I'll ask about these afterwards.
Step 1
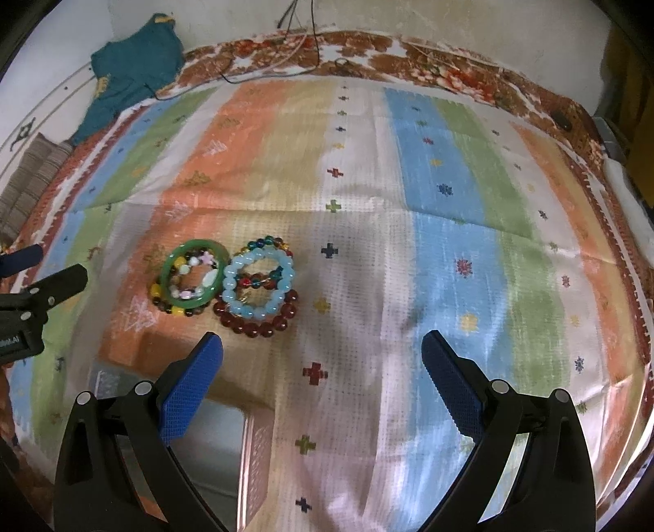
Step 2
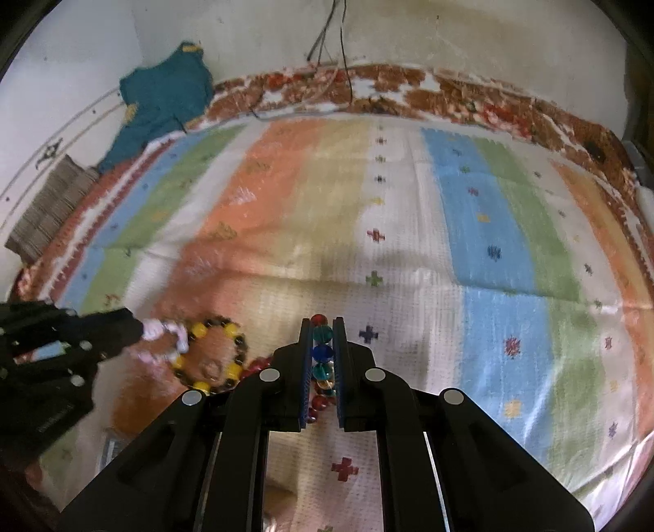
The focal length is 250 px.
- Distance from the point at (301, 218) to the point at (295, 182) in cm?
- Somewhere around 8.1 cm.
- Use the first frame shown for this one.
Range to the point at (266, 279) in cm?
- Estimated at 21.8 cm.
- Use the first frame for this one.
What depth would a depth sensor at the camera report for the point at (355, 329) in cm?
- About 20.4 cm from the camera.
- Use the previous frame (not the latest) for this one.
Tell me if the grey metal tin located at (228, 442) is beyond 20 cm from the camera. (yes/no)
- no
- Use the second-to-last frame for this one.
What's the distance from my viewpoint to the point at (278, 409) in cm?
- Looks like 17.2 cm.
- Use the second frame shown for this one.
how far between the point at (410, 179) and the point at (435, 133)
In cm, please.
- Roughly 19.7 cm in a straight line.
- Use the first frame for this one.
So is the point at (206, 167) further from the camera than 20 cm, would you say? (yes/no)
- yes
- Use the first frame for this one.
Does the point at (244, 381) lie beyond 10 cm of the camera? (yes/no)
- yes
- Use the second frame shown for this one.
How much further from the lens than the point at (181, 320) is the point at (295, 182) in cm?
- Just about 11.6 cm.
